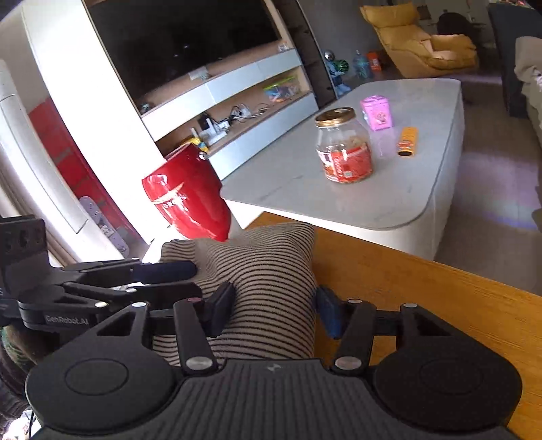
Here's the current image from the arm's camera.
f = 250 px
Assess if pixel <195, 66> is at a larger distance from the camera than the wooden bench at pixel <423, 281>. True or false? true
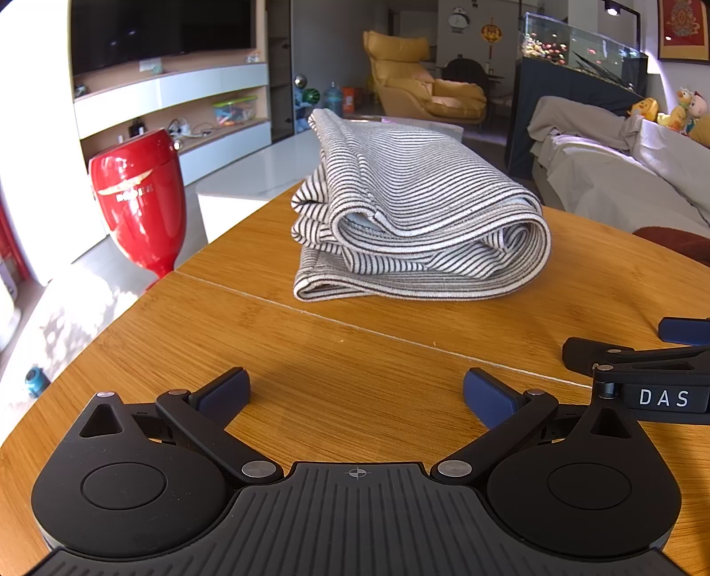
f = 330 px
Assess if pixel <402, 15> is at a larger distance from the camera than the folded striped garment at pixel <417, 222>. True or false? true
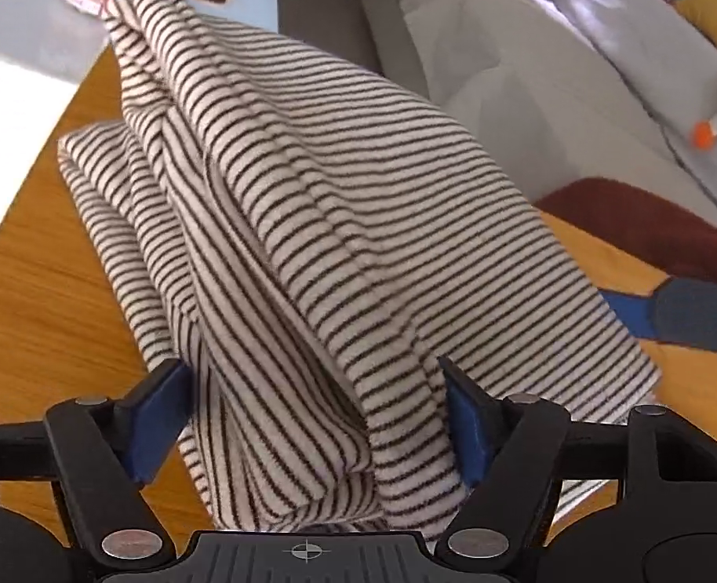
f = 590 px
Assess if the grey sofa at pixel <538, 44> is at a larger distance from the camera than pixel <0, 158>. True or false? true
